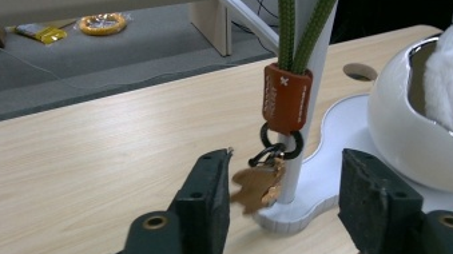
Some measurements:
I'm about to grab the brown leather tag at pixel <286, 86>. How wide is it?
0.022 m
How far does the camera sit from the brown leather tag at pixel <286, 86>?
0.138 m
